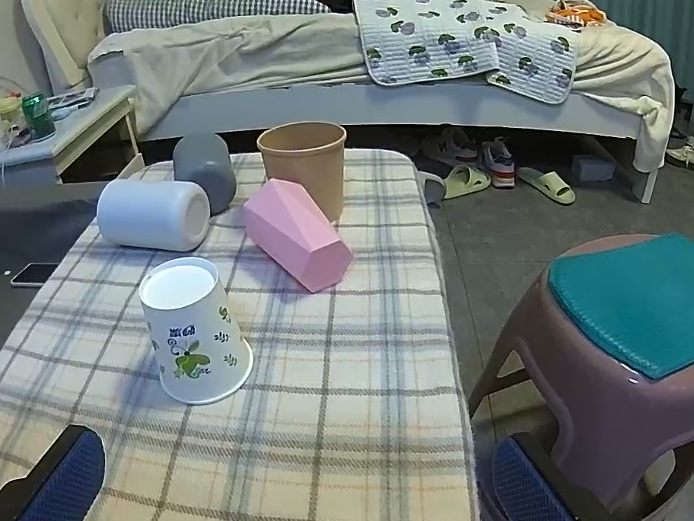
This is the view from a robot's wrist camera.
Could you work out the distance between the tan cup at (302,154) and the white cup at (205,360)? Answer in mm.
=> 217
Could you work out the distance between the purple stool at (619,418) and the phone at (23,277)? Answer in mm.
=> 953
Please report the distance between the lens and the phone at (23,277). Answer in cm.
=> 79.3
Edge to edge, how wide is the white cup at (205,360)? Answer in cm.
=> 5.6
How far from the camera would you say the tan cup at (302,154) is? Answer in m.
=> 0.416
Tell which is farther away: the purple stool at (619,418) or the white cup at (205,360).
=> purple stool
